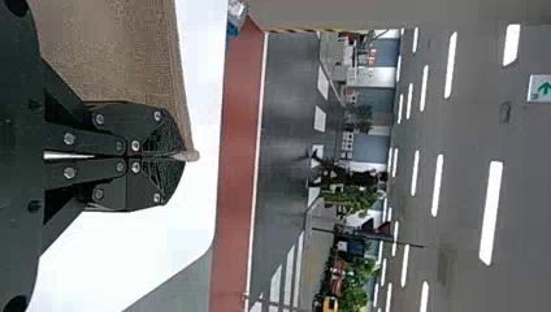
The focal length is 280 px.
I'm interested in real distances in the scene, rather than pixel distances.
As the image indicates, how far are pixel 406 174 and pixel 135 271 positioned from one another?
1003.2cm

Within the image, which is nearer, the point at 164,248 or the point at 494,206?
the point at 164,248

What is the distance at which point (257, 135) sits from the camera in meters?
3.15

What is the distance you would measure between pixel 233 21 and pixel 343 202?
7303 mm

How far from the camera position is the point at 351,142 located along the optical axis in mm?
14684

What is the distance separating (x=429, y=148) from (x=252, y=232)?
5.31 meters

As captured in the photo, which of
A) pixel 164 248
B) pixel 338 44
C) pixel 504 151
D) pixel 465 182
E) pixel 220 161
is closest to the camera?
pixel 164 248

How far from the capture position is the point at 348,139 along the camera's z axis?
48.298 feet

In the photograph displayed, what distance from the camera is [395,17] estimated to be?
2.31 m

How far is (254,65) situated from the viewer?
112.37 inches

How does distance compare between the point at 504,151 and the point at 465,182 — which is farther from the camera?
the point at 465,182

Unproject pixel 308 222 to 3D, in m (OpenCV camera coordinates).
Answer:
(0.674, 1.590, 6.591)

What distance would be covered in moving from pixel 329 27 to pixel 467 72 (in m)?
3.45

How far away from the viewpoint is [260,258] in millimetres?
3566

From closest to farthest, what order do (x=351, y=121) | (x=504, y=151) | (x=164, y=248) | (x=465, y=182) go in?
(x=164, y=248)
(x=504, y=151)
(x=465, y=182)
(x=351, y=121)

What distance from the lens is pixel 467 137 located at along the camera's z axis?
14.528 ft

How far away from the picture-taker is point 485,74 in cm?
395.3

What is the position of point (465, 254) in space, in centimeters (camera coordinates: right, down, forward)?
(268.4, 143.2, 403.1)

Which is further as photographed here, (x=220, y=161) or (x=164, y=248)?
(x=220, y=161)

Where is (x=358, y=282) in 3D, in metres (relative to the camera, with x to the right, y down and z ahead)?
(3.391, 5.543, 12.168)

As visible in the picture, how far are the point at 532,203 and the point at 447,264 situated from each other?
2.54 metres

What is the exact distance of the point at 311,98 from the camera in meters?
5.98

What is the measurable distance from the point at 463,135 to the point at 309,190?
344.1 centimetres
